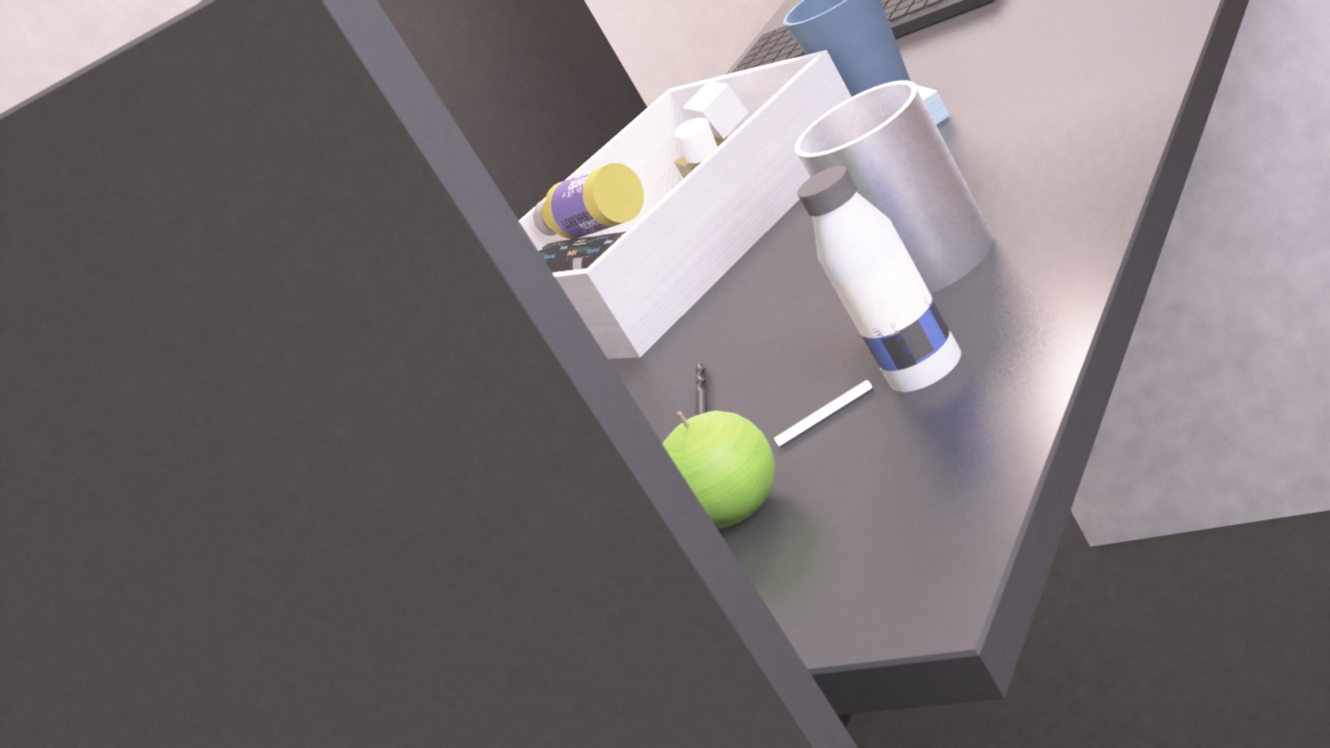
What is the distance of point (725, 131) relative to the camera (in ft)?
4.48

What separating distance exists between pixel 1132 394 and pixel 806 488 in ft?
4.01

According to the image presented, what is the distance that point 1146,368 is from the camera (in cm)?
200.1

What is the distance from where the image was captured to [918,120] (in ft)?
3.29

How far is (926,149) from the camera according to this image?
1.01m

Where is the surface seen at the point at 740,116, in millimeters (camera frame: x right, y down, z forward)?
(62, -212, 1370)

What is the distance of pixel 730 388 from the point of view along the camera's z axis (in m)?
1.07

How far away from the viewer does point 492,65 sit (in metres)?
1.88

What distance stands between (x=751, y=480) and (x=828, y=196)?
0.16 m

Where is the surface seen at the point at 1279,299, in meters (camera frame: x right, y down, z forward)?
(0.690, -0.084, 1.874)

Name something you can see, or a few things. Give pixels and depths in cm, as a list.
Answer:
- block (717, 108): 135.8 cm

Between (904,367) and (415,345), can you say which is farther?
(904,367)

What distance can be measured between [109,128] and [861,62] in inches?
34.19

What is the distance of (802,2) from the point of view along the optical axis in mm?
1372

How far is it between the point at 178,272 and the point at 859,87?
2.801 ft

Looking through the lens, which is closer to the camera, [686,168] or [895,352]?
[895,352]

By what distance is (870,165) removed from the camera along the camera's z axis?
3.270 feet

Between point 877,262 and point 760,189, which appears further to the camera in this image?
point 760,189
